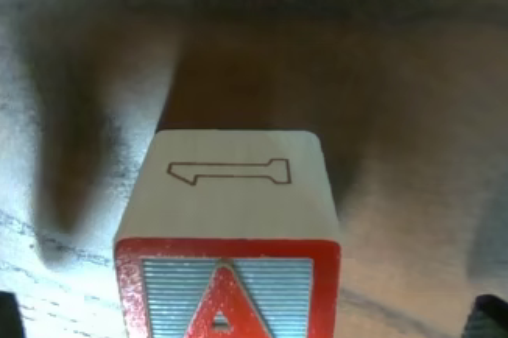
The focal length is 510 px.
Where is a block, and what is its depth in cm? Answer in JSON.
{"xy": [228, 243], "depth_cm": 6.4}
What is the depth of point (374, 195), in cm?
9.5
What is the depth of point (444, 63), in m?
0.08
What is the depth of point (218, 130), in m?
0.09
